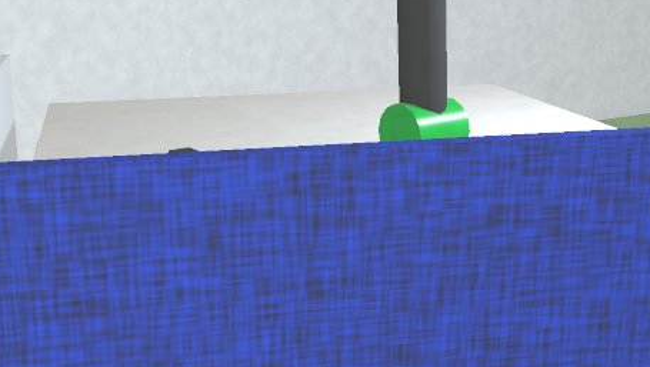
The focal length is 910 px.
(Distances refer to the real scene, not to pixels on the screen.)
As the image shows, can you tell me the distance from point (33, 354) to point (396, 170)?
343 mm

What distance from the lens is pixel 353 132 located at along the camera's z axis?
186.9cm

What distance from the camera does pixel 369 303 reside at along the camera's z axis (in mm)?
813

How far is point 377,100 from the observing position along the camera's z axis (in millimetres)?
2231

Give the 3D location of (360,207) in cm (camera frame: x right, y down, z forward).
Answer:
(3.1, 2.1, 78.7)

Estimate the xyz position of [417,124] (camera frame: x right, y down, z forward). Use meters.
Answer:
(0.137, -0.087, 1.353)

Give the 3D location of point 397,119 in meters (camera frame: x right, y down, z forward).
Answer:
(0.111, -0.098, 1.386)

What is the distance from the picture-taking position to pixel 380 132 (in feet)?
4.666

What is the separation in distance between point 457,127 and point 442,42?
0.133 metres

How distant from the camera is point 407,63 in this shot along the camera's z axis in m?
1.371

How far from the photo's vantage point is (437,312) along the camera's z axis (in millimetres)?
831

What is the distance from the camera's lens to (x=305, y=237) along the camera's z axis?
30.79 inches

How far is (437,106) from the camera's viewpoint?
1.380 m

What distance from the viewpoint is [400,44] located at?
137.8 centimetres
